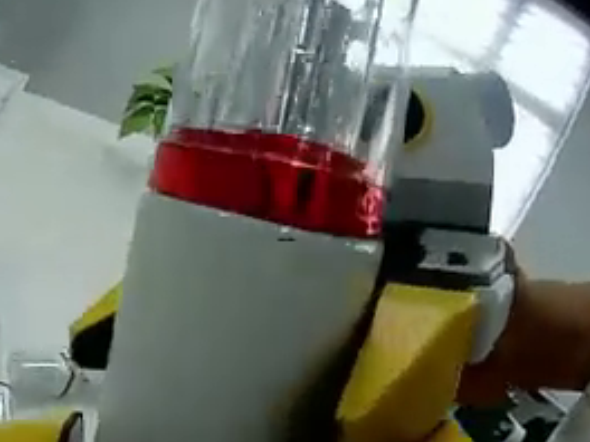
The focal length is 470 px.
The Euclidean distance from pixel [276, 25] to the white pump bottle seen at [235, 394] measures 61 mm.
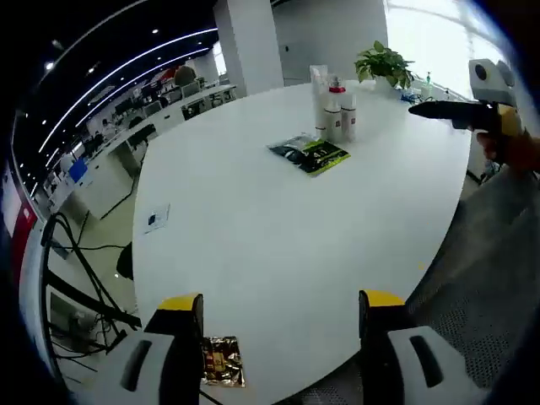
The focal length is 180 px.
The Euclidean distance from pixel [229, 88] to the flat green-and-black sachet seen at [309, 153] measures 2395 mm.
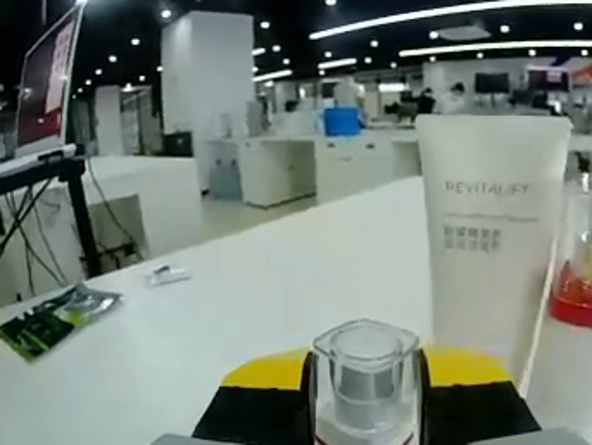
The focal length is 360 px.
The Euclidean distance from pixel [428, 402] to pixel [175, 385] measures 241 mm.
